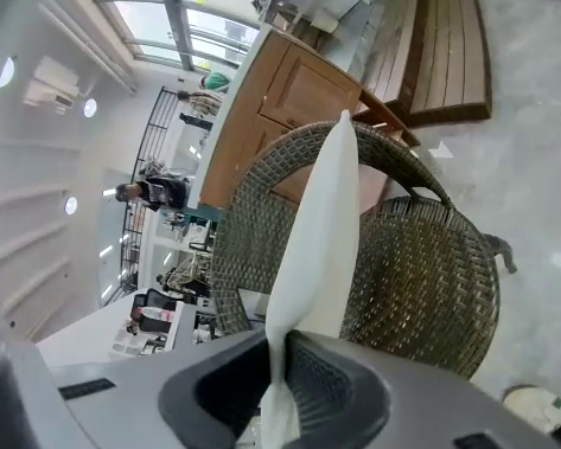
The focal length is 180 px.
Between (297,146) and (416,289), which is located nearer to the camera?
(416,289)

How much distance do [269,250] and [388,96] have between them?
34.80 inches

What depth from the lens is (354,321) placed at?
0.313m

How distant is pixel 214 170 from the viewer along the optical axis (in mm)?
484

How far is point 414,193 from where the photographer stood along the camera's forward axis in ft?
0.933

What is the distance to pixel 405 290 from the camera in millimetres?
249

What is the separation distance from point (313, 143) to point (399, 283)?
0.980 ft

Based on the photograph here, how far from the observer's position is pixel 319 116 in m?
0.531

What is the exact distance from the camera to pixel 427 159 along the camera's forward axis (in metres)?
0.653

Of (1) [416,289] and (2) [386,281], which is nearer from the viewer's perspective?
(1) [416,289]

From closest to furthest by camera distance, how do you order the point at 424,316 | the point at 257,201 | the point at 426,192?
the point at 424,316, the point at 426,192, the point at 257,201

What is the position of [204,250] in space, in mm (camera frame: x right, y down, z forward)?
(-1113, 366, 2503)

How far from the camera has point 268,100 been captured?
477mm

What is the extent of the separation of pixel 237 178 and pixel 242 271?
26.5 cm

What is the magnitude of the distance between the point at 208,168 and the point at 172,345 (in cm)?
75.1

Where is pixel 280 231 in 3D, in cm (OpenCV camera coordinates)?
(0.0, 1.9, 48.1)

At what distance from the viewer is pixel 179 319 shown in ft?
2.594

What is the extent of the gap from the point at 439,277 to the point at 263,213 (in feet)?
1.314

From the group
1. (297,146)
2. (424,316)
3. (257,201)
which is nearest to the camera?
(424,316)

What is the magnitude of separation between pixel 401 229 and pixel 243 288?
0.402 metres

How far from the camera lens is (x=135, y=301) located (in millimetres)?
1808

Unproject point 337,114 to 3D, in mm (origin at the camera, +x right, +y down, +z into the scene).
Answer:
(185, -371, 545)

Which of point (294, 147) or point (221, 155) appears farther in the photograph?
point (221, 155)
